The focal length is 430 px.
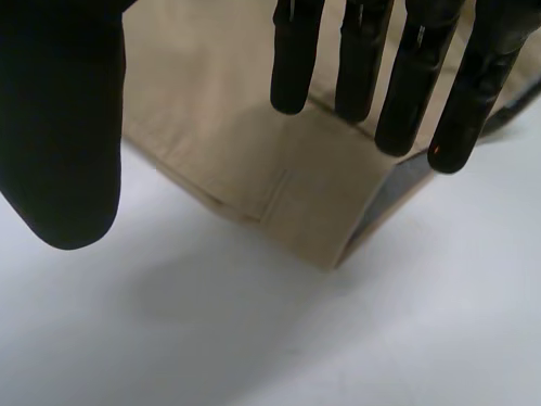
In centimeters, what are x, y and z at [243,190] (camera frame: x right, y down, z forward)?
(-1.3, -0.6, 21.2)

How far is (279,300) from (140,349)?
0.212 ft

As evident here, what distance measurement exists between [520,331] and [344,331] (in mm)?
132

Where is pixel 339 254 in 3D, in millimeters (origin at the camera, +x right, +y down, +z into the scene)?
(36, 27, 218)

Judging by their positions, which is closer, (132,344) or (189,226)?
(132,344)

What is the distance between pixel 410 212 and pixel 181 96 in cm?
15.4

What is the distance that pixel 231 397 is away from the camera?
0.166 m

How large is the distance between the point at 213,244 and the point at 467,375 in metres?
0.151

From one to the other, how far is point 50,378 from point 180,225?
7.9 centimetres

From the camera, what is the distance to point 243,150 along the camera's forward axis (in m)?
0.220

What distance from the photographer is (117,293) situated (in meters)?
0.169

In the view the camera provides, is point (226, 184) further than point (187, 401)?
Yes

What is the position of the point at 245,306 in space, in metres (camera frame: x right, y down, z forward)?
(-0.011, 0.046, 0.188)

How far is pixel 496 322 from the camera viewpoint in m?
0.249

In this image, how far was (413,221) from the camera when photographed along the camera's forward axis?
0.264 meters

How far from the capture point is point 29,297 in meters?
0.156

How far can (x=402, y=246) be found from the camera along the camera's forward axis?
9.81 inches

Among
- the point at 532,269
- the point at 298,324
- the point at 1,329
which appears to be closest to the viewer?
the point at 1,329

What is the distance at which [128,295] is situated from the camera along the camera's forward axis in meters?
0.171

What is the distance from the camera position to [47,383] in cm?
14.5

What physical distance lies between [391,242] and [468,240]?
0.229 ft

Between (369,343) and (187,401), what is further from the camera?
(369,343)

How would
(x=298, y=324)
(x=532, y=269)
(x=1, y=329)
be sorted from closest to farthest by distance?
(x=1, y=329), (x=298, y=324), (x=532, y=269)
